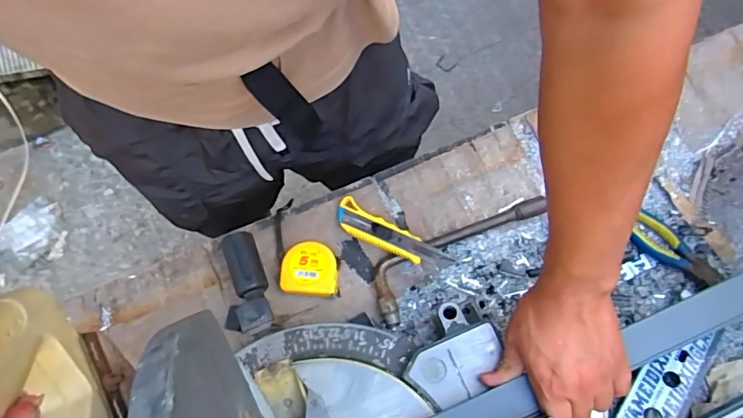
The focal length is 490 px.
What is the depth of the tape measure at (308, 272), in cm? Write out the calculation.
Edge pixels: (280, 268), (338, 268)
True span across the line of sight ≈ 7.4 cm
Span in the image = 338 − 280 = 58 px
Depth = focal length × true span ÷ span in the image = 490 × 7.4 ÷ 58 = 62.5 cm
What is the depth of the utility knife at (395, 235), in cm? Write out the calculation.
Edge pixels: (339, 201), (447, 266)
True span across the line of sight ≈ 15.9 cm
Span in the image = √((447 − 339)² + (266 − 201)²) = 126 px
Depth = focal length × true span ÷ span in the image = 490 × 15.9 ÷ 126 = 61.8 cm
